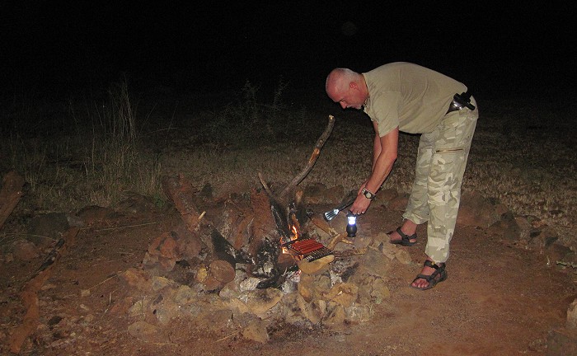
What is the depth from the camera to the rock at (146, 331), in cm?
317.0
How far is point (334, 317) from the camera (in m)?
3.238
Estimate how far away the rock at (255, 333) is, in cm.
309.6
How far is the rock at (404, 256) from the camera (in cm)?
396.3
